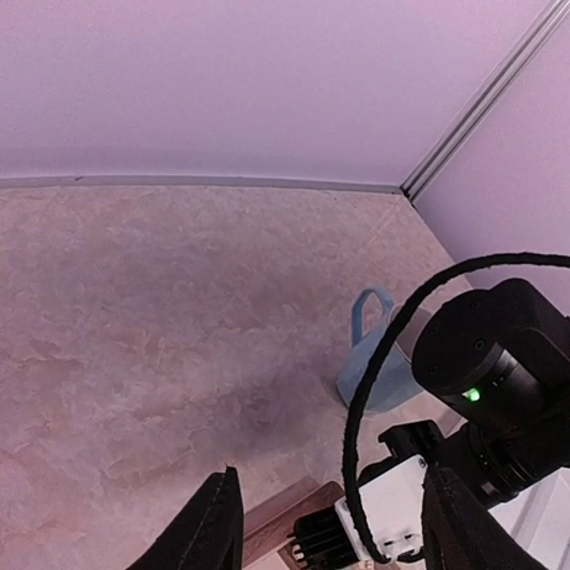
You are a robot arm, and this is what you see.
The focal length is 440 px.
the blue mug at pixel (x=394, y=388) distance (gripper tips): 30.3 cm
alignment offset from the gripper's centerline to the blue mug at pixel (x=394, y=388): 6.2 cm right / 17.6 cm down
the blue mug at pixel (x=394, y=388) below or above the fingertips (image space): above
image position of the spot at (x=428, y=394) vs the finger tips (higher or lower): higher
